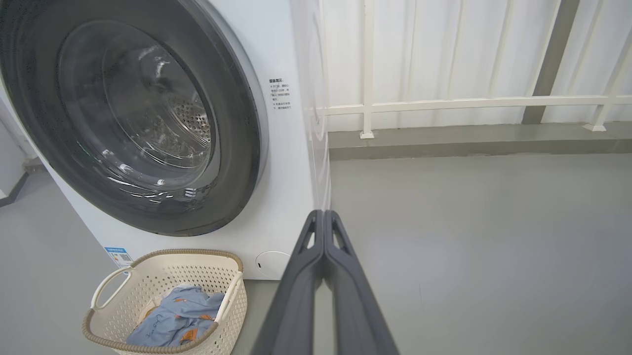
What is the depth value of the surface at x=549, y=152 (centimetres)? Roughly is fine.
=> Around 110 centimetres.
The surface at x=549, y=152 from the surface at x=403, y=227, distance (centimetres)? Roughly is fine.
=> The distance is about 92 centimetres.
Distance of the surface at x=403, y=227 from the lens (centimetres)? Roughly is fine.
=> The depth is 78 centimetres.
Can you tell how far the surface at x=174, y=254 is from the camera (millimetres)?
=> Its depth is about 587 millimetres.
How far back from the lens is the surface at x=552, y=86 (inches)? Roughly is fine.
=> Depth: 43 inches.
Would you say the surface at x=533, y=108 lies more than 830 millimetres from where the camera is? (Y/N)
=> Y
